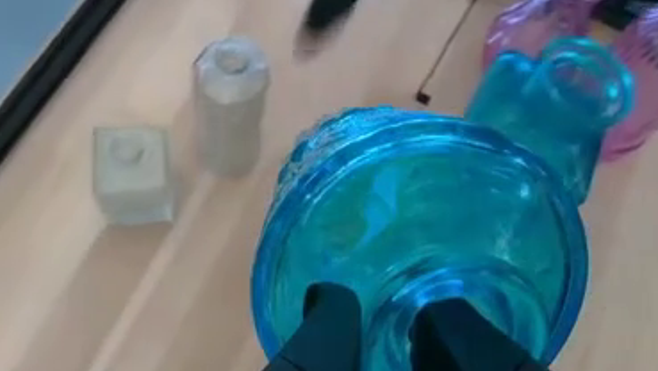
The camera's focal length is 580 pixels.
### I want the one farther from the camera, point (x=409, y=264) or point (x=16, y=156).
point (x=16, y=156)

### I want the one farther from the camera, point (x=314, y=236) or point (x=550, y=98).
point (x=550, y=98)

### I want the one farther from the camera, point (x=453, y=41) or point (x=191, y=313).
point (x=453, y=41)

